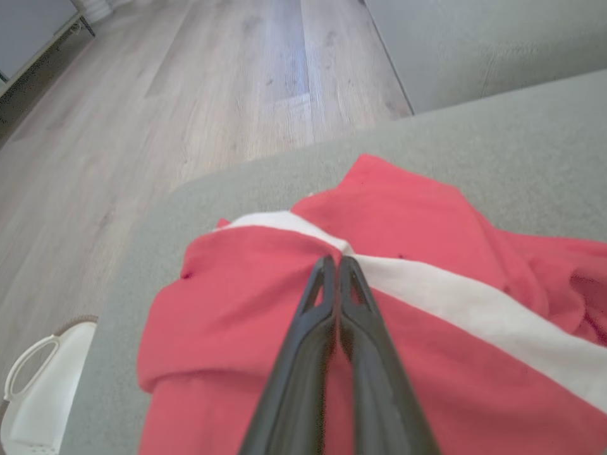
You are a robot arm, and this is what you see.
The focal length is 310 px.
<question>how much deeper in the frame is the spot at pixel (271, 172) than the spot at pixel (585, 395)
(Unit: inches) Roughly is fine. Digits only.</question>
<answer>9</answer>
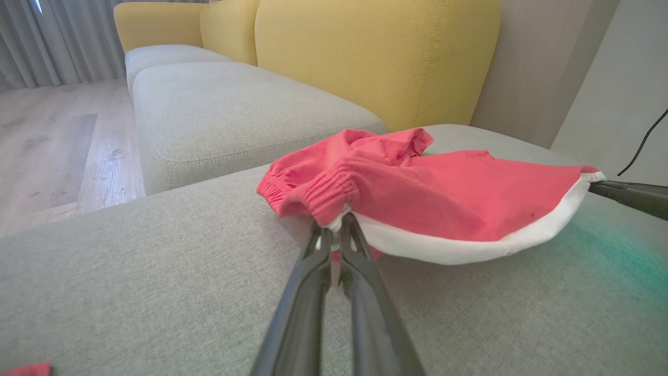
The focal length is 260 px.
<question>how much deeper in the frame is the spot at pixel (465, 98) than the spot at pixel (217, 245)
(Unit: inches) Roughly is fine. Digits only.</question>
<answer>21</answer>
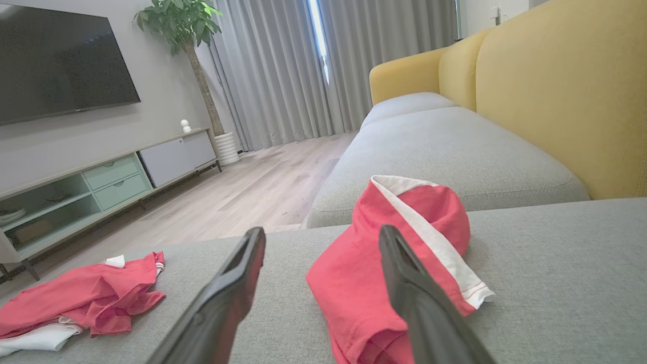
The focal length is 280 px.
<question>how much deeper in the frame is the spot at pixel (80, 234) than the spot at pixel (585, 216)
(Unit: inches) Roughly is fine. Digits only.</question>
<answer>67</answer>
